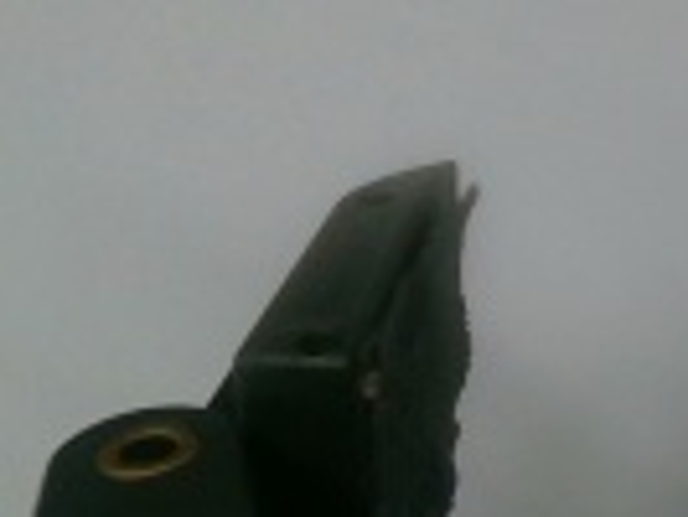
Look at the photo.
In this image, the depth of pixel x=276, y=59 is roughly 21.1 cm.
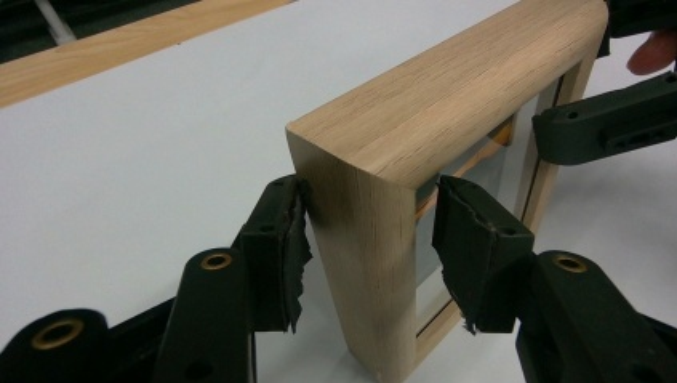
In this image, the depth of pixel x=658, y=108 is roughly 11.1 cm.
